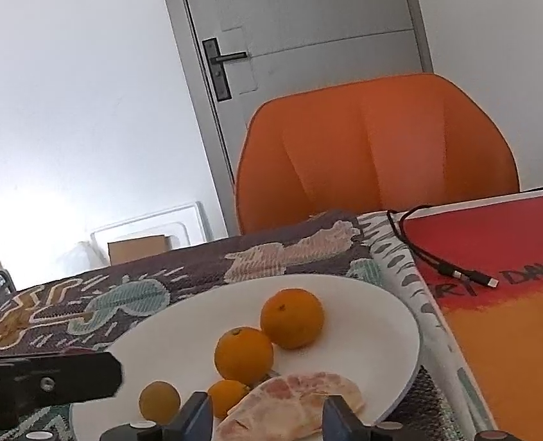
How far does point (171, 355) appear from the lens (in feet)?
1.04

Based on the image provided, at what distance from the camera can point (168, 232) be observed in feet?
6.01

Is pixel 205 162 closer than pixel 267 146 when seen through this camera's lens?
No

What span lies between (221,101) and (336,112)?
0.96 metres

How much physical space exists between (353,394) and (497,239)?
0.902ft

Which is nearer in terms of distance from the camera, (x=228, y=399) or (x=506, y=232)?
(x=228, y=399)

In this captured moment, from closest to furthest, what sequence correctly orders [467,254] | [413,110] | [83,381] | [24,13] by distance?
[83,381], [467,254], [413,110], [24,13]

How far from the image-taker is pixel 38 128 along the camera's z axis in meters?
1.74

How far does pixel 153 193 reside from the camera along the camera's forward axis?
5.953ft

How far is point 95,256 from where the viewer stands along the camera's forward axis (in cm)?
176.8

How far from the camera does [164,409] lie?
259 mm

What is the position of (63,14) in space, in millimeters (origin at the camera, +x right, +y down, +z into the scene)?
(-789, -827, 1619)

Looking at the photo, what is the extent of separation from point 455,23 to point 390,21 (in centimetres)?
34.1

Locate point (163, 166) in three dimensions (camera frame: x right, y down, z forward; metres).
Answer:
(-0.405, -0.211, 1.787)

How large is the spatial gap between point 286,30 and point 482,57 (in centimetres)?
71.6

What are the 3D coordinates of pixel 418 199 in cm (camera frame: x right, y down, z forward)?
(25.5, -4.0, 80.8)

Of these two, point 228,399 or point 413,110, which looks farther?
point 413,110

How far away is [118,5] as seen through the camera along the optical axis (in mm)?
1616

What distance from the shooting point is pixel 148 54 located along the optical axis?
1.67 metres

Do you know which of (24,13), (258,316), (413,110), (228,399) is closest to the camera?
(228,399)

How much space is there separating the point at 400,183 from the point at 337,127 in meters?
0.15

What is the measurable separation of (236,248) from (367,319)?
0.28 m

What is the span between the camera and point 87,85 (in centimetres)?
170.1
